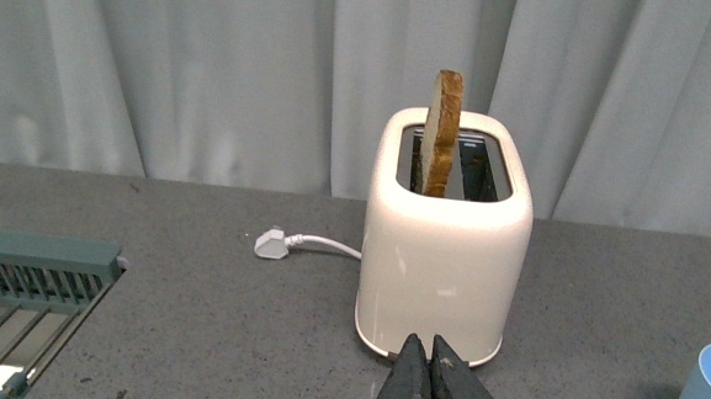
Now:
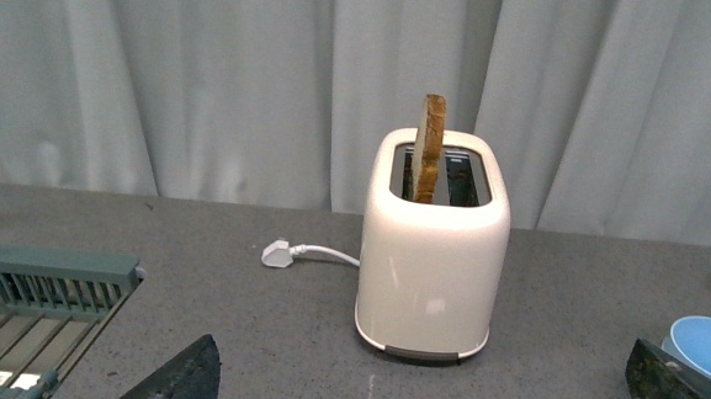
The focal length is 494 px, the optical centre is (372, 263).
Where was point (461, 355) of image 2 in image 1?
[472, 363]
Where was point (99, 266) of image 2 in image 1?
[77, 255]
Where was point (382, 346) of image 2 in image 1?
[385, 353]
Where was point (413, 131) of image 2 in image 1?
[423, 111]
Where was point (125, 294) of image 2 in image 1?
[105, 286]
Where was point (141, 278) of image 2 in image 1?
[123, 269]
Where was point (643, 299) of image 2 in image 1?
[668, 300]
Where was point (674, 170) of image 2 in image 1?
[706, 158]
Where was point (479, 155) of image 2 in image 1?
[497, 140]
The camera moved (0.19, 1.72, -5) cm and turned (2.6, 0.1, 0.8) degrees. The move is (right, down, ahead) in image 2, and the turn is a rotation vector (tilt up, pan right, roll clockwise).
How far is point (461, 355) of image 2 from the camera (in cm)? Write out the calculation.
Same point in image 1: (472, 363)
Lens distortion: small
With the camera's turn undone = (472, 363) rotated by (-2.6, -0.1, -0.8) degrees = (474, 385)
Disparity in y = 385 - 355 = 30 px
Pixels from centre = 385 - 263 = 122 px
Depth = (focal length * move down - pixels from centre * move ahead) / disparity = (494 * 1.72 - 122 * (-5)) / 30 = (849.68 - (-610)) / 30 = 1459.68 / 30 = 48.7 cm
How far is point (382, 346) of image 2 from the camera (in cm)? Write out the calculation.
Same point in image 1: (385, 353)
Lens distortion: small
With the camera's turn undone = (385, 353) rotated by (-2.6, -0.1, -0.8) degrees = (386, 376)
Disparity in y = 376 - 346 = 30 px
Pixels from centre = 376 - 263 = 113 px
Depth = (focal length * move down - pixels from centre * move ahead) / disparity = (494 * 1.72 - 113 * (-5)) / 30 = (849.68 - (-565)) / 30 = 1414.68 / 30 = 47.2 cm
